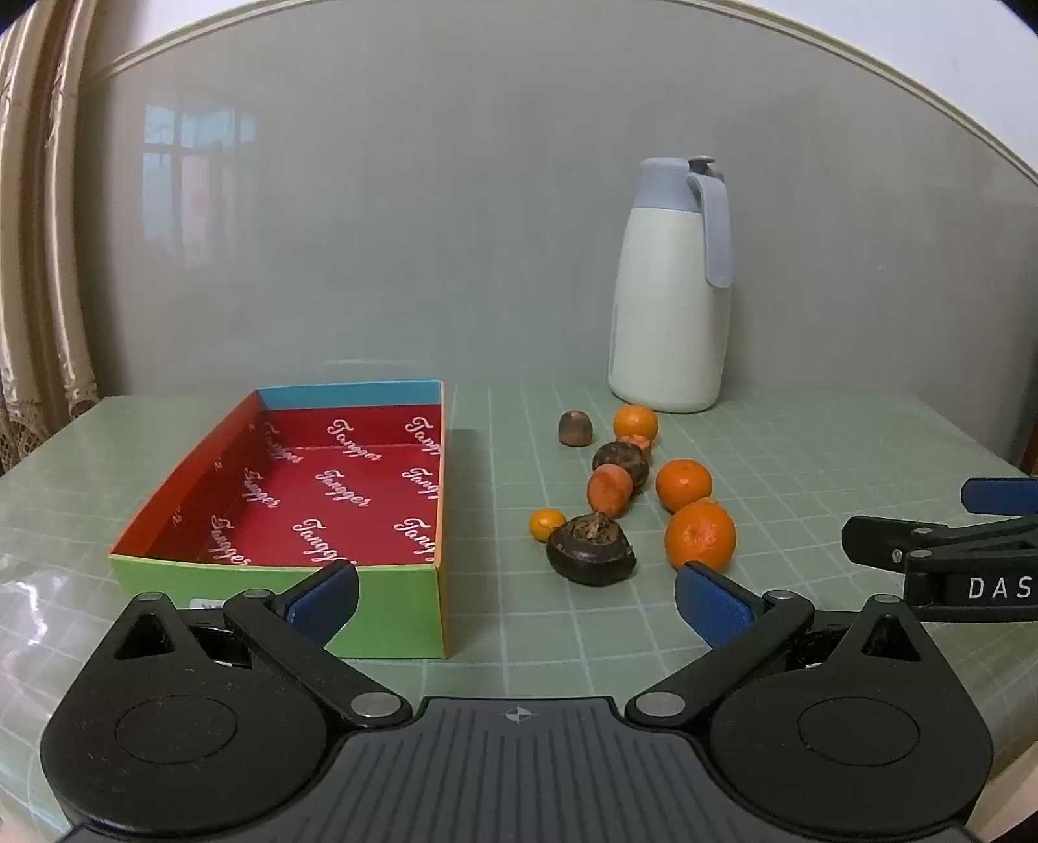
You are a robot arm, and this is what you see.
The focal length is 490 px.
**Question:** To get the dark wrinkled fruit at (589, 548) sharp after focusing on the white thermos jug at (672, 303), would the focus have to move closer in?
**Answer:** yes

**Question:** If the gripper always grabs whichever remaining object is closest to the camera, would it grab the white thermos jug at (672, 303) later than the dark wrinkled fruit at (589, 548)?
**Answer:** yes

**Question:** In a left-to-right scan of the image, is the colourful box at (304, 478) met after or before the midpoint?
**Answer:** before

